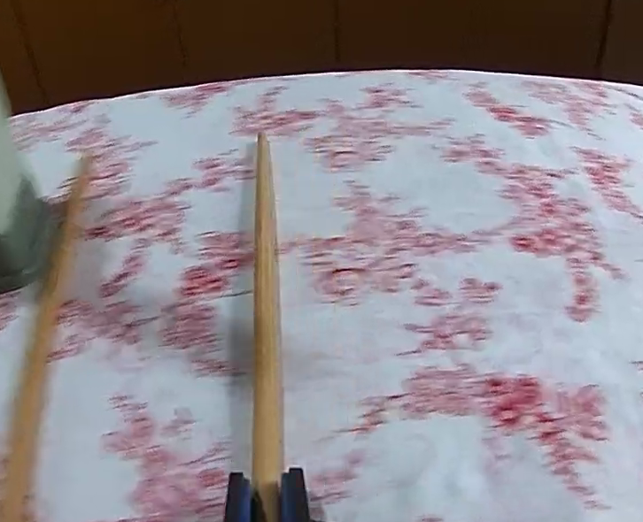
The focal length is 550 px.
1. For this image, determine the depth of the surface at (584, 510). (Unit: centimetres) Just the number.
11.9
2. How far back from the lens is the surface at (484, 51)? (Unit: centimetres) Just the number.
137.9
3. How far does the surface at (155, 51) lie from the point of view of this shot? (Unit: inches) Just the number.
49.0
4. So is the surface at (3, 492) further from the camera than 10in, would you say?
no
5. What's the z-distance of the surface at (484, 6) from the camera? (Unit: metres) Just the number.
1.288
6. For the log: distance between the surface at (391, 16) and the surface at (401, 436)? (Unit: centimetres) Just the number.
134.2
